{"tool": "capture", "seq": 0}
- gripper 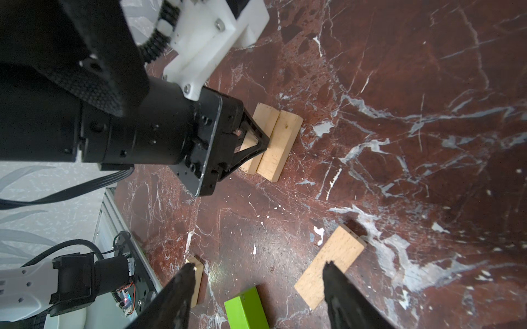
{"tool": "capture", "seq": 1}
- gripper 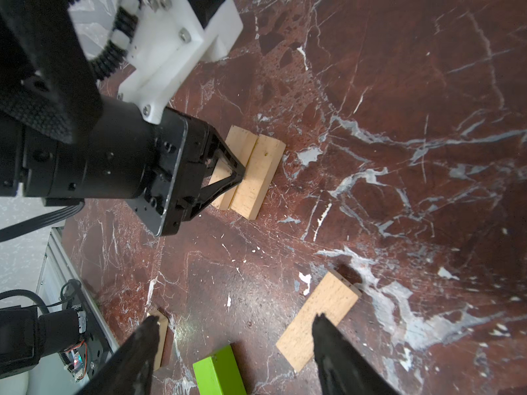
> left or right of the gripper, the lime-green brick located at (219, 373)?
left
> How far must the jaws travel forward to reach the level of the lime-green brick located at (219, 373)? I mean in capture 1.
53mm or so.
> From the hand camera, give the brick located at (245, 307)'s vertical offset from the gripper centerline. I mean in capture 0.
Around 134mm down, I think.
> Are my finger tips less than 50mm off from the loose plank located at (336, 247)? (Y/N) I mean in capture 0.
N
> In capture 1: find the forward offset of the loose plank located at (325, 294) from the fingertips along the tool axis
About 56mm.
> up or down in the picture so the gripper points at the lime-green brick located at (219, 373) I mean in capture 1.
Down.
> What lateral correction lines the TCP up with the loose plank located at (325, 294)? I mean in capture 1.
71mm right or so.
